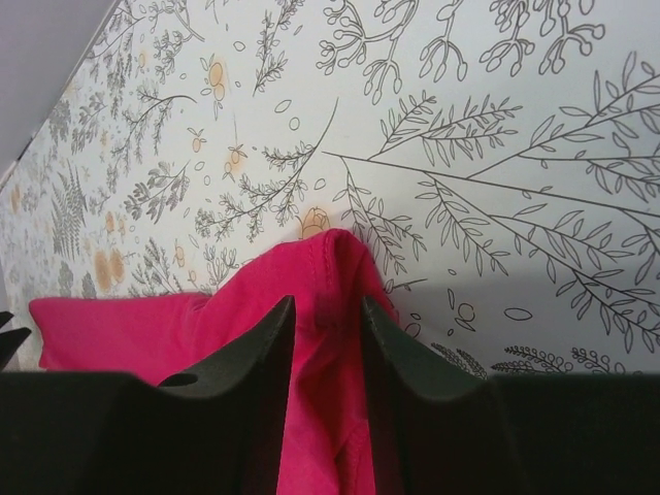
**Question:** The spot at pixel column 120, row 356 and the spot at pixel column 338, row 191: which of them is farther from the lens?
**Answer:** The spot at pixel column 120, row 356

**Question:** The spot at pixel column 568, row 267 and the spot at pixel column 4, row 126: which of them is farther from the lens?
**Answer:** The spot at pixel column 4, row 126

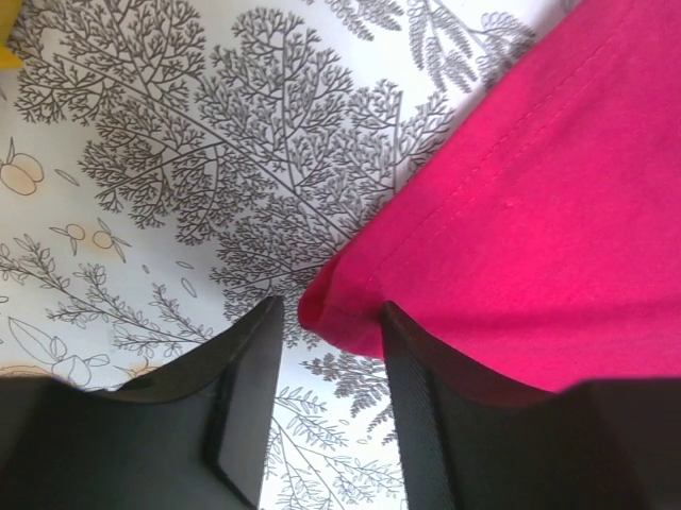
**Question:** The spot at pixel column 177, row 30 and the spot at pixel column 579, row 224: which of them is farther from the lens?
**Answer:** The spot at pixel column 579, row 224

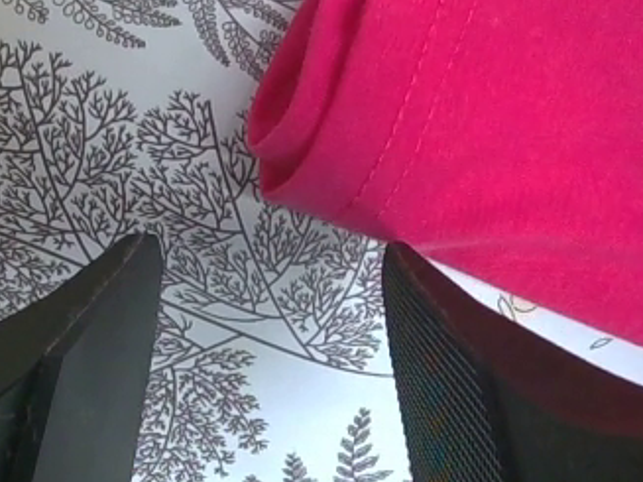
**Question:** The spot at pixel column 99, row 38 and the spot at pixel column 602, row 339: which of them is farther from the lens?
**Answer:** The spot at pixel column 602, row 339

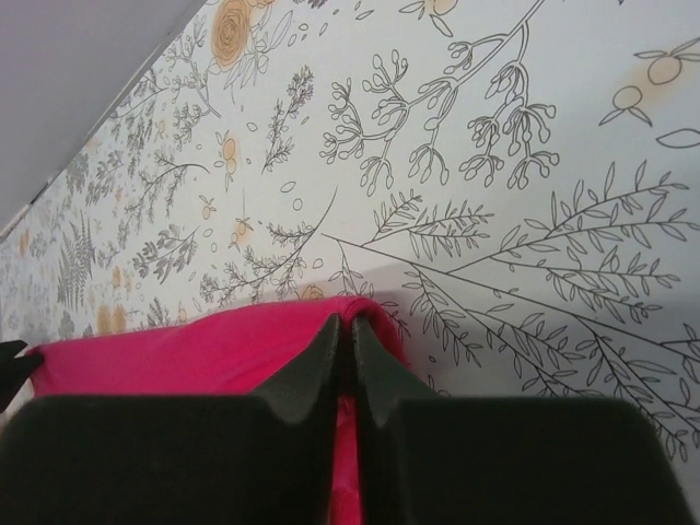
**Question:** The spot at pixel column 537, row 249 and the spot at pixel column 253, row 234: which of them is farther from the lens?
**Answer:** The spot at pixel column 253, row 234

